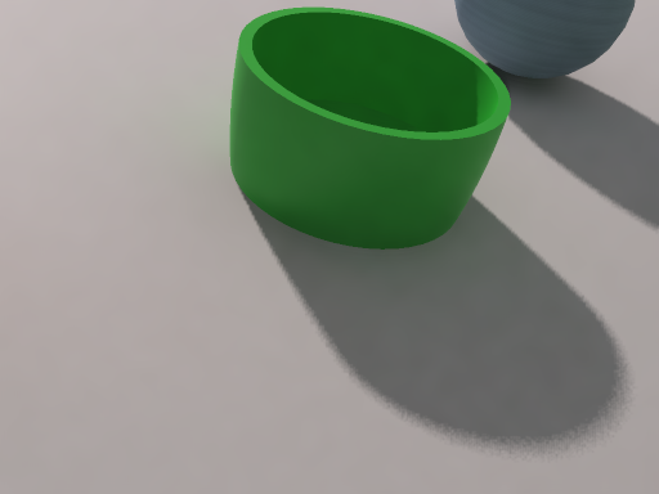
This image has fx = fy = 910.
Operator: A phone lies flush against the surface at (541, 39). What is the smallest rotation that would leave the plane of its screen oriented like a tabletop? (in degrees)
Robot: 76
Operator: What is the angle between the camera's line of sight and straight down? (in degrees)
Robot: 55
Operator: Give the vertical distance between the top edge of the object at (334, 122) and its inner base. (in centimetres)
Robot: 2.8
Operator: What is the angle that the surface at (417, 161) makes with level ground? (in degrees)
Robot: 88
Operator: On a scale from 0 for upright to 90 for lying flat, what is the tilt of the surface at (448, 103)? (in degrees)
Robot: 4
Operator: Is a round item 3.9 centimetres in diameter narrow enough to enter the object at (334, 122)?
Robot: Yes.
